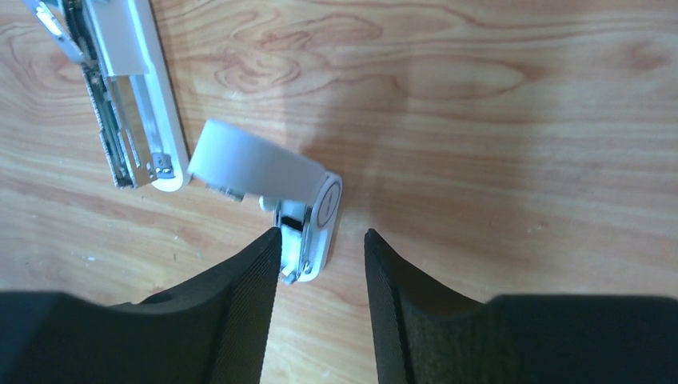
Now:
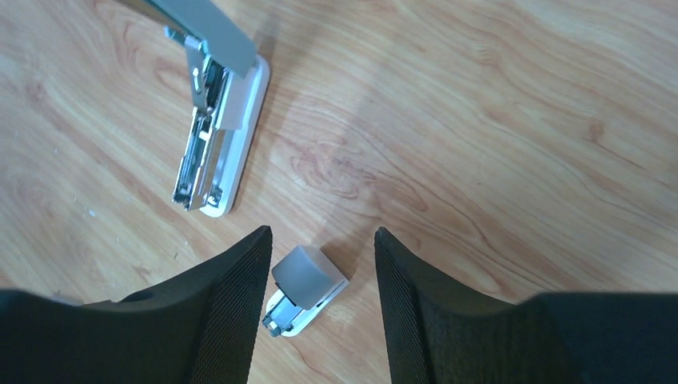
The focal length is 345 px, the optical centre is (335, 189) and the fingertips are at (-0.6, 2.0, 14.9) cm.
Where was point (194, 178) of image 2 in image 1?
[122, 148]
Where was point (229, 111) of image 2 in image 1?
[117, 50]
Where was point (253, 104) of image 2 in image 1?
[144, 35]
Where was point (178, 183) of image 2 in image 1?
[114, 167]
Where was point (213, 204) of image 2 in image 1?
[167, 176]
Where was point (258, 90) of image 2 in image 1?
[140, 14]
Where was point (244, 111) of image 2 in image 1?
[138, 48]
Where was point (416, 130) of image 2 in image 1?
out of view
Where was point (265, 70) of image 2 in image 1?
out of view
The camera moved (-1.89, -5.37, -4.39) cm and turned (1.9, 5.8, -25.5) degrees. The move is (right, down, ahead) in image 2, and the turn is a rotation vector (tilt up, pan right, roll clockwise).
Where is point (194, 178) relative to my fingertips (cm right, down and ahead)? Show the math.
Match in image 1: (122, 148)
Lens distortion: small
With the camera's turn undone = (122, 148) rotated by (-1.9, -5.8, 25.5) degrees = (113, 56)
Parallax in y = 56 - 178 = -122 px
Pixels from centre = 56 - 189 = -133 px
Depth = (focal length · move down - pixels from centre · move ahead) / parallax = (345 · (-5.37) - (-133) · (-4.39)) / (-122) = (-1852.65 - 583.87) / (-122) = -2436.52 / (-122) = 20.0 cm
Right of the camera = (x - centre x) · depth / focal length = (194 - 335) · 20.0 / 345 = -8.2 cm
Down from the camera = (y - centre y) · depth / focal length = (178 - 189) · 20.0 / 345 = -0.6 cm
Offset = (right, down, depth) - fingertips = (-8.2, -0.6, 20.0) - (-0.6, 2.0, 14.9) = (-7.6, -2.6, 5.1) cm
If I closed now, would that point be between the fingertips? no
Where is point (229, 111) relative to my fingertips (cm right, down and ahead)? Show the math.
Match in image 1: (117, 50)
Lens distortion: small
With the camera's turn undone = (117, 50) rotated by (-1.9, -5.8, 25.5) degrees = (155, -36)
Parallax in y = -36 - 111 = -147 px
Pixels from centre = -36 - 189 = -225 px
Depth = (focal length · move down - pixels from centre · move ahead) / parallax = (345 · (-5.37) - (-225) · (-4.39)) / (-147) = (-1852.65 - 987.75) / (-147) = -2840.4 / (-147) = 19.3 cm
Right of the camera = (x - centre x) · depth / focal length = (229 - 335) · 19.3 / 345 = -5.9 cm
Down from the camera = (y - centre y) · depth / focal length = (111 - 189) · 19.3 / 345 = -4.4 cm
Offset = (right, down, depth) - fingertips = (-5.9, -4.4, 19.3) - (-0.6, 2.0, 14.9) = (-5.3, -6.4, 4.4) cm
If I closed now, would that point be between the fingertips? no
